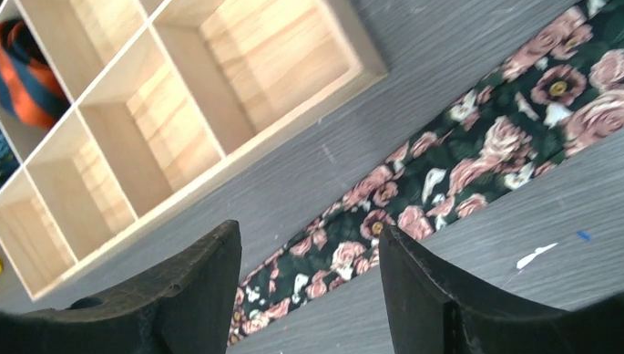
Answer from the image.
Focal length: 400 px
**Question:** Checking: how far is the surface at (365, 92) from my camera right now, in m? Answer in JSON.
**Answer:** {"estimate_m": 0.264}

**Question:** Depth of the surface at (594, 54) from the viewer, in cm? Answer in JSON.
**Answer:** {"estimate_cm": 20.0}

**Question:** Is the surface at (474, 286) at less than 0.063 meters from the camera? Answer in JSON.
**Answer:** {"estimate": false}

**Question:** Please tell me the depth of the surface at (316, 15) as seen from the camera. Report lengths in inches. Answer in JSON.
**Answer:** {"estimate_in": 10.4}

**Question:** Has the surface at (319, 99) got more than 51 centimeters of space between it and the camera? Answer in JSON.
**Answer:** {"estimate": false}

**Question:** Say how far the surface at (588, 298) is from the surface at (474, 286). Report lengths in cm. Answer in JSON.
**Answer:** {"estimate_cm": 20.0}

